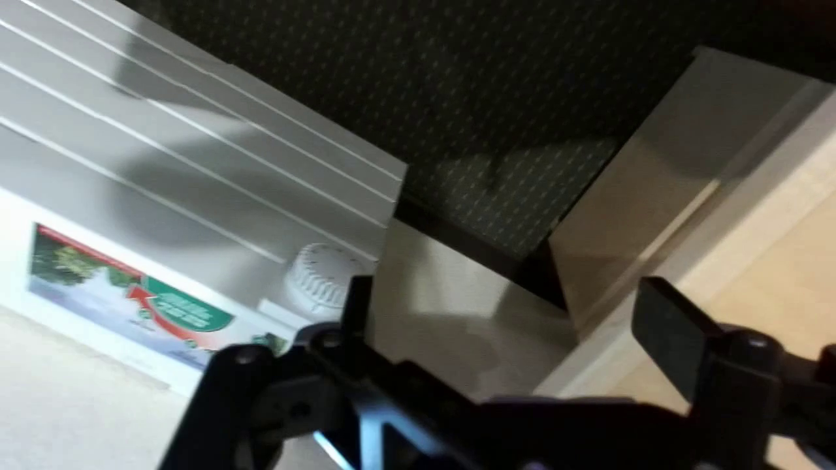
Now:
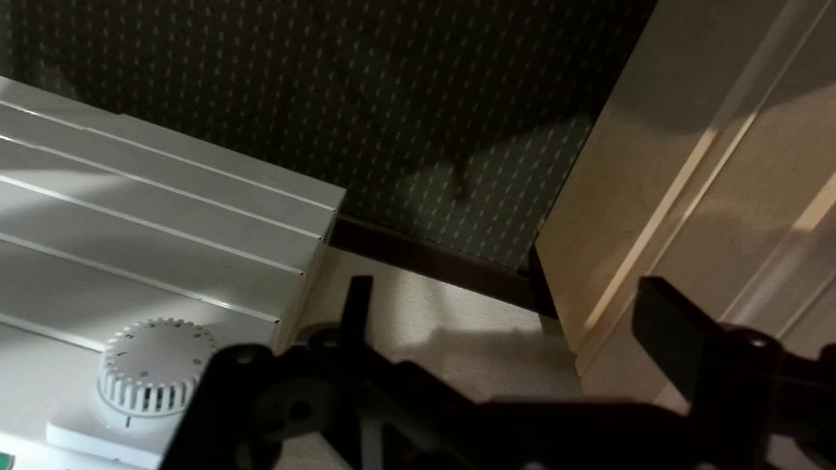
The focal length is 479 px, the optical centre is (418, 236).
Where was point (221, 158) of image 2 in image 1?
[313, 120]
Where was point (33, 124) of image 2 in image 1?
[171, 63]
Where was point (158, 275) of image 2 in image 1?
[291, 211]
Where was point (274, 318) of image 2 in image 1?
[375, 259]
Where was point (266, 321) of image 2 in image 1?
[370, 260]
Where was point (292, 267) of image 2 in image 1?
[378, 222]
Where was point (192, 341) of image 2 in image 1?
[349, 263]
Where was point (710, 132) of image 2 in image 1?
[715, 181]
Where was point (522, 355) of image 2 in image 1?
[522, 327]
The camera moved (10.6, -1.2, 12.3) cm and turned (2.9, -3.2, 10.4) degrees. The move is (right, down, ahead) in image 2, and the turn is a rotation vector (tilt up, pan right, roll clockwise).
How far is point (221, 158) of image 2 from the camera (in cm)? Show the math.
Match in image 1: (313, 120)
Lens distortion: small
Without the rotation = (313, 120) rotated by (-2.9, 3.2, -10.4) degrees = (325, 164)
Disparity in x = 325 - 221 = 104 px
Pixels from centre = 325 - 418 = -93 px
Depth = (focal length × move right - pixels from centre × move ahead) / disparity = (479 × 10.6 - (-93) × 12.3) / 104 = (5077.4 - (-1143.9)) / 104 = 6221.3 / 104 = 59.8 cm
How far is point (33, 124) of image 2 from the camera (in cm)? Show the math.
Match in image 1: (171, 63)
Lens distortion: small
Without the rotation = (171, 63) rotated by (-2.9, 3.2, -10.4) degrees = (183, 137)
Disparity in x = 183 - 33 = 150 px
Pixels from centre = 183 - 418 = -235 px
Depth = (focal length × move right - pixels from centre × move ahead) / disparity = (479 × 10.6 - (-235) × 12.3) / 150 = (5077.4 - (-2890.5)) / 150 = 7967.9 / 150 = 53.1 cm
